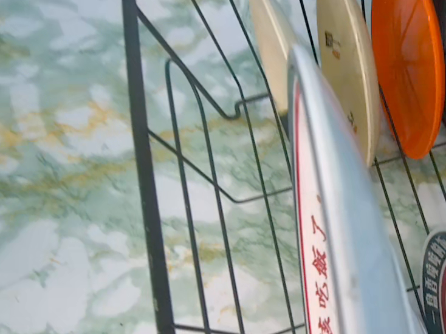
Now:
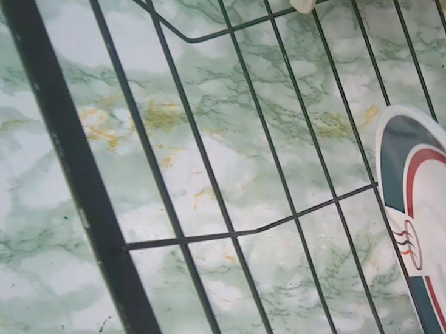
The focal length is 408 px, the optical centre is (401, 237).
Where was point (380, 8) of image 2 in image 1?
[372, 183]
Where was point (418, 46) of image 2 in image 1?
[397, 208]
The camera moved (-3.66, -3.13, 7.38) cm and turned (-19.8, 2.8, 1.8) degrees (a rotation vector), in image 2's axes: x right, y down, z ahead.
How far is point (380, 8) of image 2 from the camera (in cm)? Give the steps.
Same point in image 1: (372, 183)
Lens distortion: small, but non-square pixels can throw off triangulation
Estimated depth ≈ 28.6 cm
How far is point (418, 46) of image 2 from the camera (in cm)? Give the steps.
Same point in image 1: (397, 208)
Lens distortion: small, but non-square pixels can throw off triangulation
Estimated depth ≈ 28.9 cm
